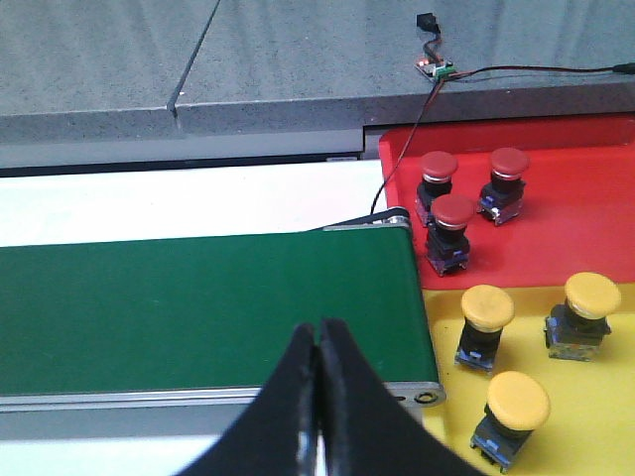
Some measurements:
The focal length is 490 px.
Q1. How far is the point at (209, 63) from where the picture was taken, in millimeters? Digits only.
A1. 638

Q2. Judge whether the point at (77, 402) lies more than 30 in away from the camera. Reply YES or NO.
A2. NO.

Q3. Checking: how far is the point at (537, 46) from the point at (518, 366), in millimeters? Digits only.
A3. 406

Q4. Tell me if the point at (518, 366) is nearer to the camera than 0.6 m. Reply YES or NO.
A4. YES.

